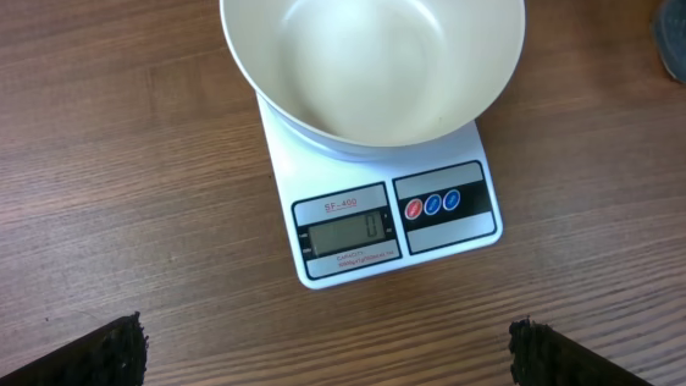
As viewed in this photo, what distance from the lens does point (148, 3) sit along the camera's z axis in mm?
315

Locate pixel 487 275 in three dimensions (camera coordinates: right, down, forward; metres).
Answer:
(0.109, 0.062, 0.297)

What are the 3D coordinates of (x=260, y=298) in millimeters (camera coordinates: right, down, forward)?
(-59, 75, 280)

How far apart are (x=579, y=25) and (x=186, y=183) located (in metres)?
0.353

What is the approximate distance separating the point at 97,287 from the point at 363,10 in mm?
271

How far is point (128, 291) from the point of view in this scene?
10.74 inches

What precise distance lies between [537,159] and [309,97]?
189mm

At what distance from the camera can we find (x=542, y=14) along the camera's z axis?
1.131ft

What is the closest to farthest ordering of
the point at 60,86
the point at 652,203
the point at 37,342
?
the point at 37,342 < the point at 60,86 < the point at 652,203

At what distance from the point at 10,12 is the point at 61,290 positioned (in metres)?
0.219

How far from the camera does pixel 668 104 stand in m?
0.339

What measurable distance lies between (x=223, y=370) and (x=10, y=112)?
247 millimetres

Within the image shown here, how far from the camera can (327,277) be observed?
271 mm

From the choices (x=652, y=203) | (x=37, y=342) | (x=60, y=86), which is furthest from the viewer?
(x=652, y=203)

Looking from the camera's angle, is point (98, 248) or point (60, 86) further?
point (60, 86)

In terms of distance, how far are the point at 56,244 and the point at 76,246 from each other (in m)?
0.013

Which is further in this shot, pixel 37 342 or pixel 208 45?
pixel 208 45

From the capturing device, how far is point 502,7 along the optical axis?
0.234 meters

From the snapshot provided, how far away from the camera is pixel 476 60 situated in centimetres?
25.1

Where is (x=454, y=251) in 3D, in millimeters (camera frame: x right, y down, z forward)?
(80, 41, 283)

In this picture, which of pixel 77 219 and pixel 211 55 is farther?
pixel 211 55

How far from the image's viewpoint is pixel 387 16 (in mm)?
287

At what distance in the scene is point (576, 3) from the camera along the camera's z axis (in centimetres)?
35.0
